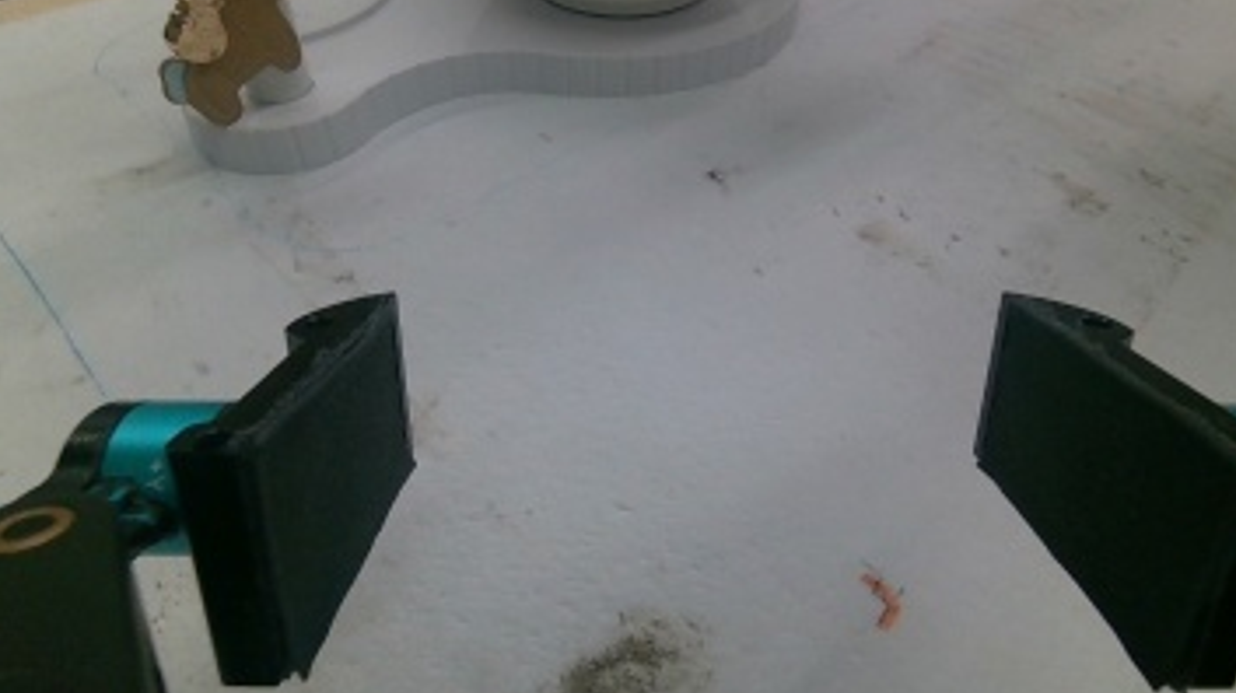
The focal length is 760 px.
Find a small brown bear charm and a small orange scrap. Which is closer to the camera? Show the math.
Small brown bear charm: at (232, 36), depth: about 21.0 cm
Small orange scrap: at (880, 589), depth: about 15.1 cm
Comparison: 15.1 < 21.0
Closer: small orange scrap
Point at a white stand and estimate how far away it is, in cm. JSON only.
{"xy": [463, 40], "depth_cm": 26.8}
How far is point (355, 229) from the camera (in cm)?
21.9
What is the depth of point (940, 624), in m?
0.147
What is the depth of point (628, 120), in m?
0.263
